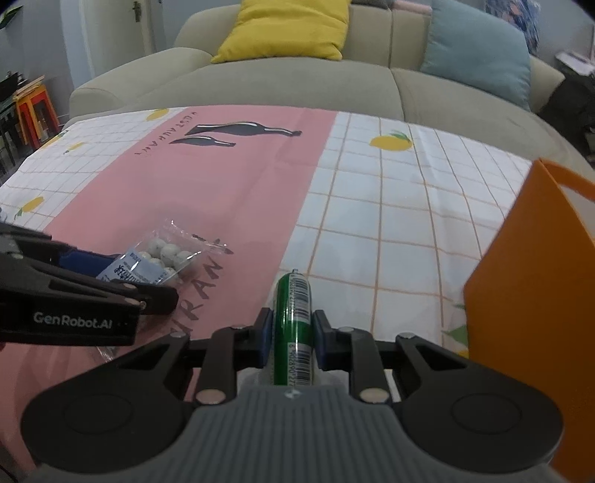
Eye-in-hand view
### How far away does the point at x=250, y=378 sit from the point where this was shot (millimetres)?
The depth is 132 millimetres.

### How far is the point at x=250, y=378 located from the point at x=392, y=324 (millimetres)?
approx 95 millimetres

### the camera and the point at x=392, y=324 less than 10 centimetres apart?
Nope.

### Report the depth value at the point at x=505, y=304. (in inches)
Maybe 4.8 inches.

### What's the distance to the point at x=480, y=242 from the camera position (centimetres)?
The point at x=480, y=242 sits about 21.8 centimetres away.

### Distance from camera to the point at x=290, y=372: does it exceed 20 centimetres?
Nope.

